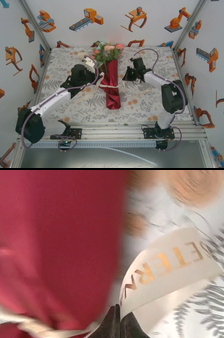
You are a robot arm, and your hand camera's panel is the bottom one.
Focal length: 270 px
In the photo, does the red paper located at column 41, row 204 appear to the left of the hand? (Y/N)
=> Y.
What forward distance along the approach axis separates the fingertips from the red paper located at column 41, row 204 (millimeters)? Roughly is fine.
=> 47
